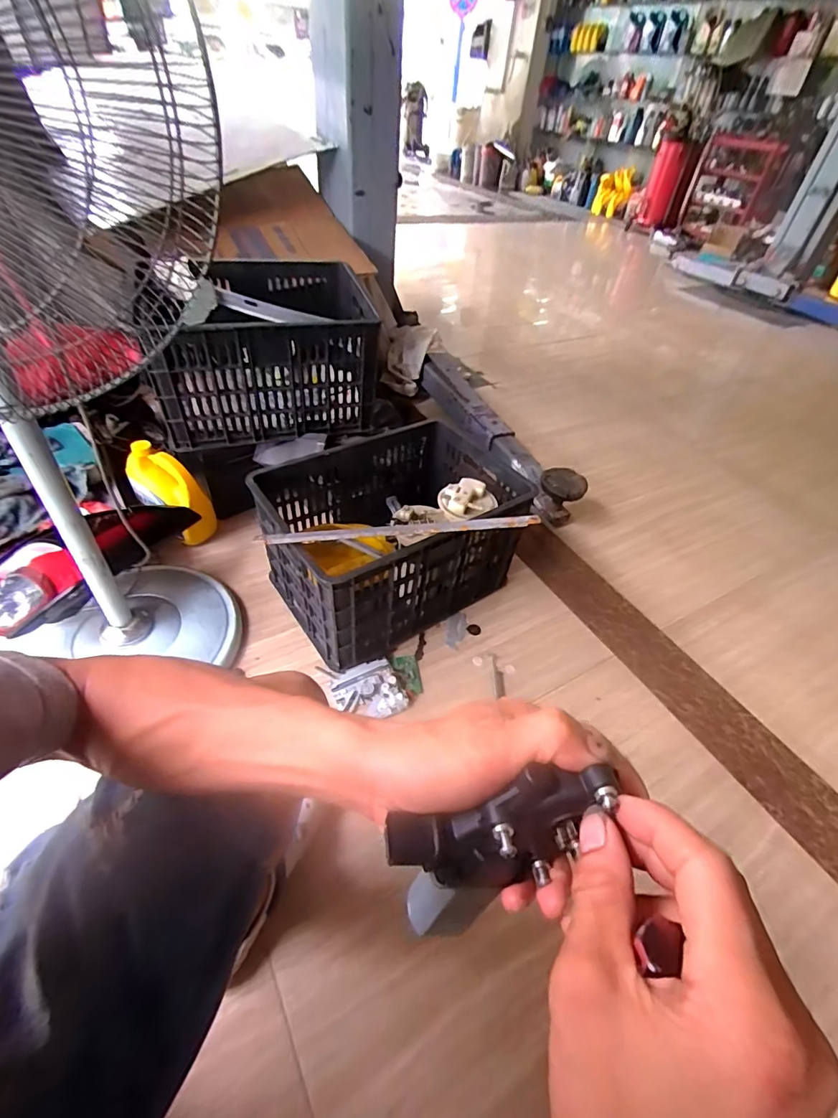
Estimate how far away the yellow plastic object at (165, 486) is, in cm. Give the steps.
Opposite edges: (129, 449), (215, 535)
Real span: about 27.0 cm
Span in pixels = sqrt((215 - 129)^2 + (535 - 449)^2) = 122 px
Focal length: about 470 px
Distance = focal length * real span / span in pixels = 470 * 27.0 / 122 = 104.0 cm
